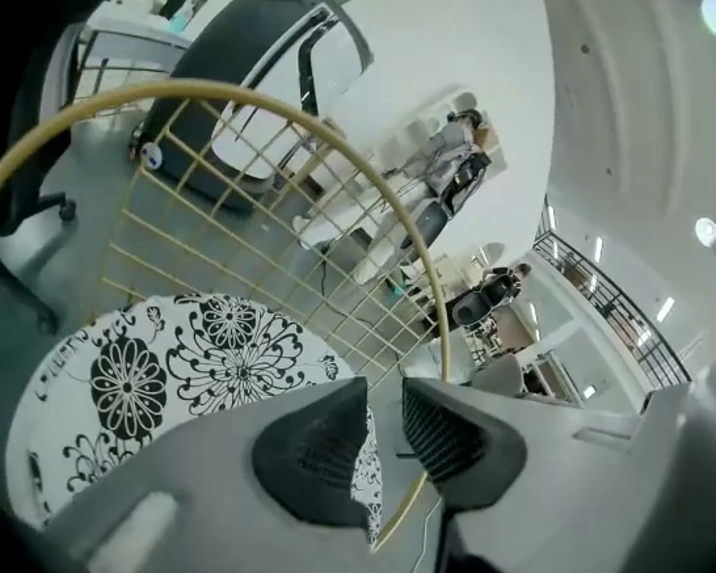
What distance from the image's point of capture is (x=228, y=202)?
2.905 ft

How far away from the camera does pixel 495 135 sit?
4.475 feet

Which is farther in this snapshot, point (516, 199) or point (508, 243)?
point (508, 243)

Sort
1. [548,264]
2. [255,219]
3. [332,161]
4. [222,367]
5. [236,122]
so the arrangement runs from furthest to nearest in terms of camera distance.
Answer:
[548,264]
[332,161]
[255,219]
[236,122]
[222,367]

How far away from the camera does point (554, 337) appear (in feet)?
8.983

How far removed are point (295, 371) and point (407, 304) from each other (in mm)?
2177

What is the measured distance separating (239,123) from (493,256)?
10.180ft

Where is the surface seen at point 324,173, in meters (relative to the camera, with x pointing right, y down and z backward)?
(-0.347, -1.106, -1.801)

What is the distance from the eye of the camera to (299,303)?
41.13 inches

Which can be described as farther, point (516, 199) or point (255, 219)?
point (516, 199)

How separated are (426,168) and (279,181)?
993mm

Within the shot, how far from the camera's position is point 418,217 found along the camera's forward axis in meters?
1.011

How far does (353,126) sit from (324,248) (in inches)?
46.49

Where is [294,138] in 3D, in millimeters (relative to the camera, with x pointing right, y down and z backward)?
(-314, -689, -793)

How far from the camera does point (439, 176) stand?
91.9cm

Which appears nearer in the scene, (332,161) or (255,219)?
(255,219)

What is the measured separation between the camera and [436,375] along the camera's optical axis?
1.856 m

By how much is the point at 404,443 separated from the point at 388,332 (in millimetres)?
820

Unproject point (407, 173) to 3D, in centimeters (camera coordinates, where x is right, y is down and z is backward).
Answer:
(27.4, -65.8, -103.3)

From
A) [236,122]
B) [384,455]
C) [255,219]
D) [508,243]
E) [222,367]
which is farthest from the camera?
[508,243]

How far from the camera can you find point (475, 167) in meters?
0.887

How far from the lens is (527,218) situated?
2.075 meters

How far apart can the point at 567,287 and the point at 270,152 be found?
526.1 centimetres
